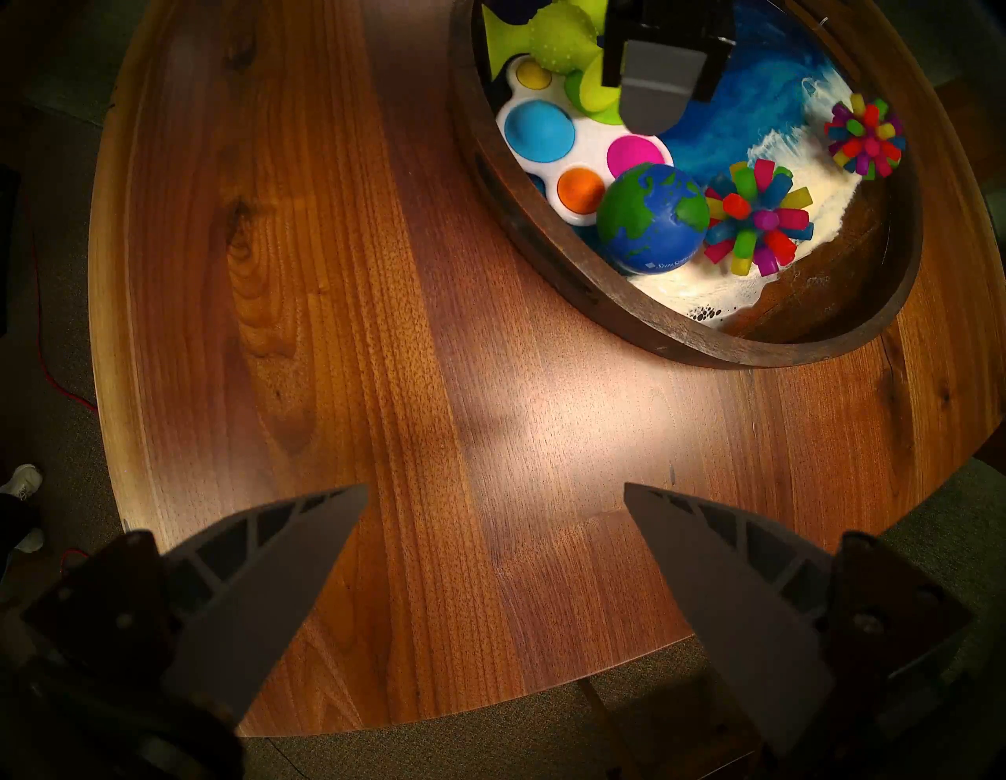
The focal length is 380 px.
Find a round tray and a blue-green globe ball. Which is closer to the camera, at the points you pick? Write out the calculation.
Round tray: at (839, 296), depth ≈ 26.7 cm
Blue-green globe ball: at (651, 212), depth ≈ 19.2 cm
Comparison: 19.2 < 26.7
Closer: blue-green globe ball
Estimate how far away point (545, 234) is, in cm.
21.0
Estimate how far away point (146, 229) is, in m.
0.23
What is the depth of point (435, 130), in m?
0.26
